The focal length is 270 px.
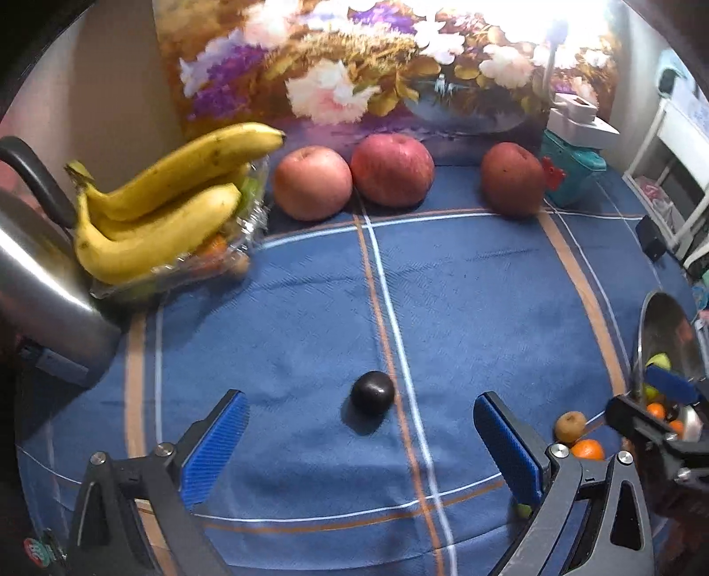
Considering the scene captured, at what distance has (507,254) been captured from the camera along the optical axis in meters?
0.223

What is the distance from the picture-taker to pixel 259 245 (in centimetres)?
22.7

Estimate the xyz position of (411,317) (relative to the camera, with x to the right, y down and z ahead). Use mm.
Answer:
(39, 4, 200)

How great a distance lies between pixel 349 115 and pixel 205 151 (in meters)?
0.146

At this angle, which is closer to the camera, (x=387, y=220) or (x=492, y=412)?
(x=492, y=412)

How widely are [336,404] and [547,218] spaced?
11.74 inches

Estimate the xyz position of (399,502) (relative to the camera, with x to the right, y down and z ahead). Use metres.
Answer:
(0.026, 0.124, 0.144)

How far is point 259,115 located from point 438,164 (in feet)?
0.686

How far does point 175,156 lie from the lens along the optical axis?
14.9 centimetres

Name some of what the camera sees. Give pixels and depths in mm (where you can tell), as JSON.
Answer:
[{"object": "clear tray", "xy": [177, 270]}, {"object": "small dark plum", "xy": [372, 392], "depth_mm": 159}]

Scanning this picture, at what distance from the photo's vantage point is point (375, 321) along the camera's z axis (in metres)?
0.199

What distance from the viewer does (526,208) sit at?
0.226 meters

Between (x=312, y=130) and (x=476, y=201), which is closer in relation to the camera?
(x=312, y=130)

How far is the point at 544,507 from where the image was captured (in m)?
0.042

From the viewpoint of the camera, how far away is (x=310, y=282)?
21.3 cm

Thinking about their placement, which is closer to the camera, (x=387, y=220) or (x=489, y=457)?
(x=489, y=457)

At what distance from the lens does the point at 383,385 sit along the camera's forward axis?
0.533 feet

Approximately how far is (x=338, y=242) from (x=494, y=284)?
139 millimetres
